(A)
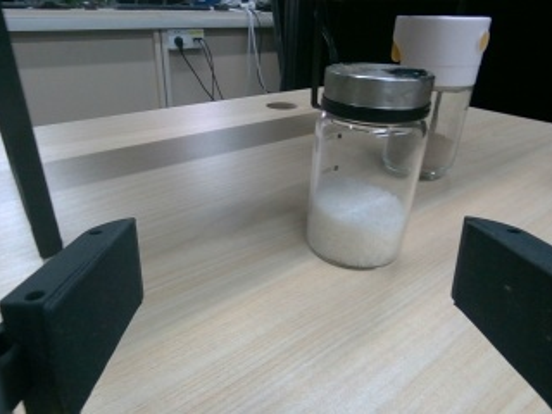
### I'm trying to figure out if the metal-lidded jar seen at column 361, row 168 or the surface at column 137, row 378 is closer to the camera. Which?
The surface at column 137, row 378.

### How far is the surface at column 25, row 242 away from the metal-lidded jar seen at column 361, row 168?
24.5 centimeters.

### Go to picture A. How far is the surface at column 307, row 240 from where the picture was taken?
27.5 centimeters.

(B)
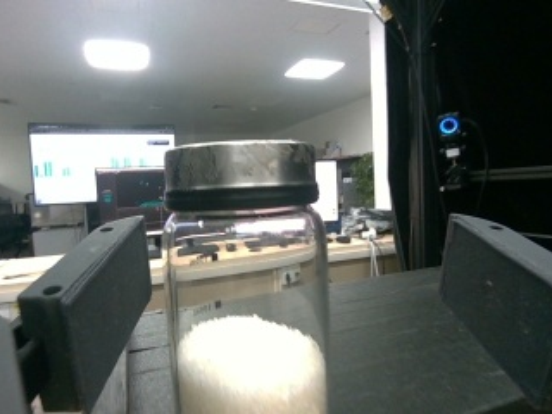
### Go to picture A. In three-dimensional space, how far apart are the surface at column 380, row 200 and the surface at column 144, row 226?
18.1 centimeters.

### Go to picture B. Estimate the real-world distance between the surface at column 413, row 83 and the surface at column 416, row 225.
44.8 centimeters.

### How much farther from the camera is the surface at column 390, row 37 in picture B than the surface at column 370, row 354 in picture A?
100.8 centimeters.

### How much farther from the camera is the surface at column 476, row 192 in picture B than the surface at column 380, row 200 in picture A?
89.7 centimeters.

